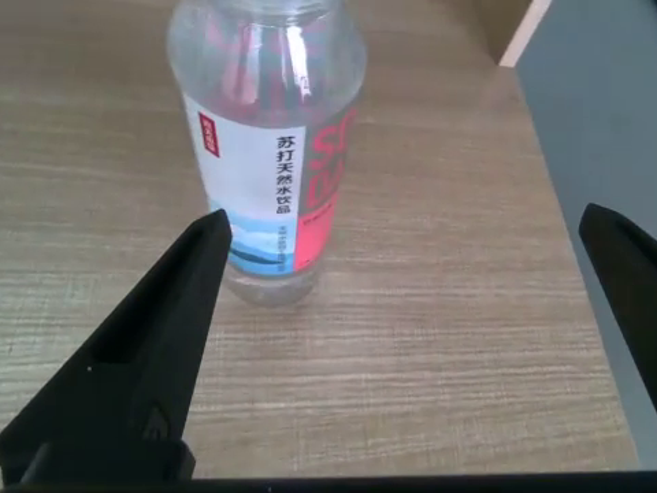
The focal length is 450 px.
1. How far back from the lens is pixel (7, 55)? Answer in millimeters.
318
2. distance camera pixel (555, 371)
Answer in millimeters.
266
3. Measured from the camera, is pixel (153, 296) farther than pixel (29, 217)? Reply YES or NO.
NO
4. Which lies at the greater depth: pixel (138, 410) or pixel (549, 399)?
pixel (549, 399)
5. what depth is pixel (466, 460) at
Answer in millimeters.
238
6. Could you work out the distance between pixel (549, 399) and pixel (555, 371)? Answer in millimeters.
18
